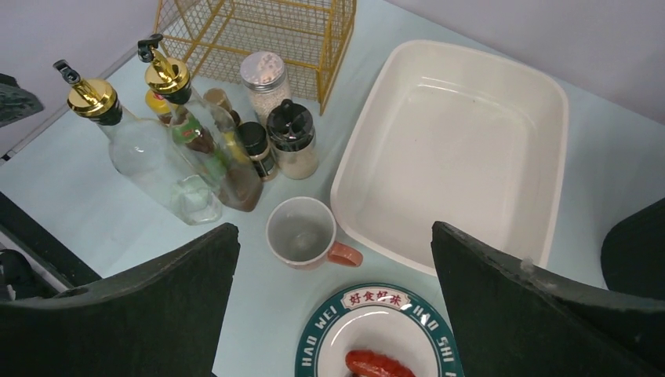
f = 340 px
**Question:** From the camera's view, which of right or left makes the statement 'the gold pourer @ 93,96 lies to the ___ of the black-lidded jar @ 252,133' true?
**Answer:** Left.

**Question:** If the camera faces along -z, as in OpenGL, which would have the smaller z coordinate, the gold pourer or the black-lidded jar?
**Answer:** The black-lidded jar.

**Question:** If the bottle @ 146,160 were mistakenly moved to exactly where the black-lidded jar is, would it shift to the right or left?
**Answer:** Right.

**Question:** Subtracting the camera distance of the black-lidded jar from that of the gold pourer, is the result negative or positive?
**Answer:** Negative.

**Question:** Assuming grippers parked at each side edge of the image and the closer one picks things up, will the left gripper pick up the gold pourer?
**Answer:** Yes.

